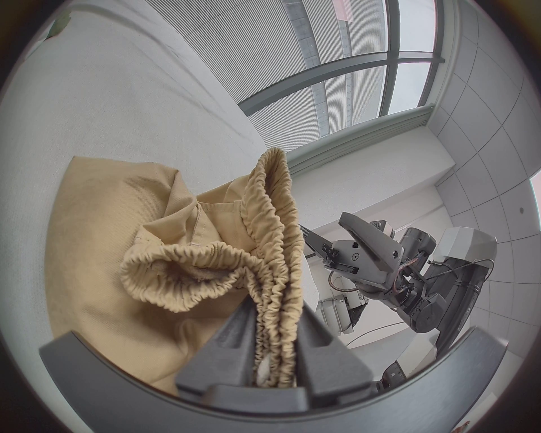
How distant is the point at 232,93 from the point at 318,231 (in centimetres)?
174.9

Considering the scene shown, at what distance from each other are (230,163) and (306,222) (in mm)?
1486

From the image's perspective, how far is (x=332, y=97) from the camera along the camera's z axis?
1.070 metres

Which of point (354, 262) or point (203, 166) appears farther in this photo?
point (203, 166)

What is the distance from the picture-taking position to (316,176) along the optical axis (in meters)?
1.794

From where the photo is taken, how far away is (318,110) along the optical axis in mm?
1184

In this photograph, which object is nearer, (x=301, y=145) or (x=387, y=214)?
(x=301, y=145)

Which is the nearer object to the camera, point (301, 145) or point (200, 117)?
point (200, 117)

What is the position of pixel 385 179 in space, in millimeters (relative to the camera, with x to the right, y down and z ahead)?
(1450, -473, 1501)

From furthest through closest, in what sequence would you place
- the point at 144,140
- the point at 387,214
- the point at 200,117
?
the point at 387,214 > the point at 200,117 > the point at 144,140

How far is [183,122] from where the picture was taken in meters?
0.248

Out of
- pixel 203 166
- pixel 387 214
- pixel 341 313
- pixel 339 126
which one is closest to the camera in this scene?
pixel 203 166

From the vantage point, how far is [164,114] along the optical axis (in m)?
0.197

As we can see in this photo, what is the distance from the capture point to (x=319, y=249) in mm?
207

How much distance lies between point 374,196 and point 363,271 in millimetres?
1835

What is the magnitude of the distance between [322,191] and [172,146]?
1.758 metres

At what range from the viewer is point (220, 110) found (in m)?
0.477

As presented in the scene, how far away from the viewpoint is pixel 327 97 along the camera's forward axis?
1068 mm

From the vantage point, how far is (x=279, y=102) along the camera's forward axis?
1.045 meters

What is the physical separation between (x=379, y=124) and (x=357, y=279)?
2.055m

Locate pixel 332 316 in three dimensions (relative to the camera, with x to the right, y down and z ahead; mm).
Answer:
(865, 1382, 1668)

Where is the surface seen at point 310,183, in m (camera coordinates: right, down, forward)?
(0.521, -0.421, 1.803)

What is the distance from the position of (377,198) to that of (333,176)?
1.998 ft
